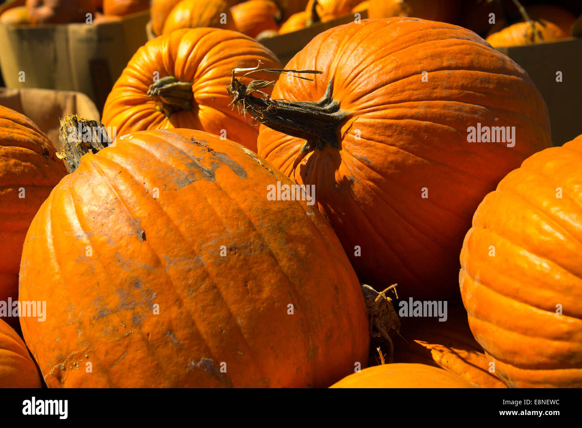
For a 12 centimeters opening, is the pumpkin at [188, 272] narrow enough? no
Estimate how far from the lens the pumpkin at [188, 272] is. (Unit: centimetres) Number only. 63.9
